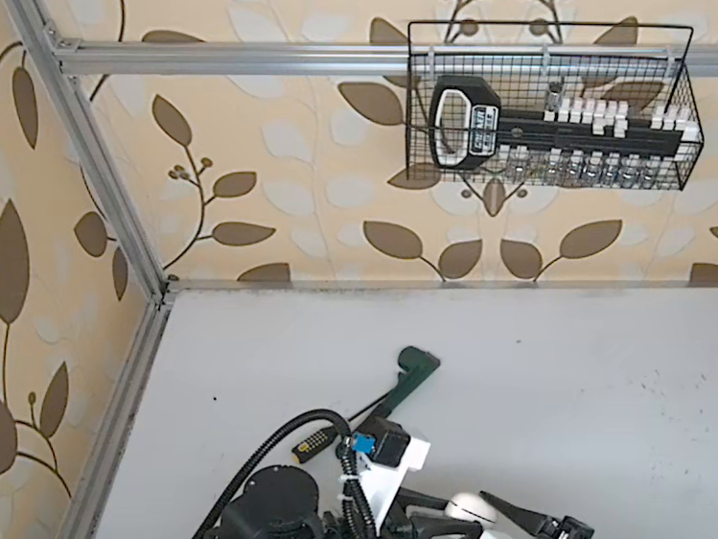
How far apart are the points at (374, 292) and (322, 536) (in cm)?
69.9
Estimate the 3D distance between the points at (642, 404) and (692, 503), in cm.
17.6
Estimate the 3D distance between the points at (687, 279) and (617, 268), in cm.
13.4
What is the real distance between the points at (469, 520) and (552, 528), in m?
0.08
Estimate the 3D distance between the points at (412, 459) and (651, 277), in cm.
79.6
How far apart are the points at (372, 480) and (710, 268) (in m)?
0.87
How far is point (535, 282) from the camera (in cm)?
126.4
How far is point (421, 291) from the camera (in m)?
1.23
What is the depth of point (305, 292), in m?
1.23
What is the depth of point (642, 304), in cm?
124.1
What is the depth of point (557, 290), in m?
1.23
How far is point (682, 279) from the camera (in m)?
1.25
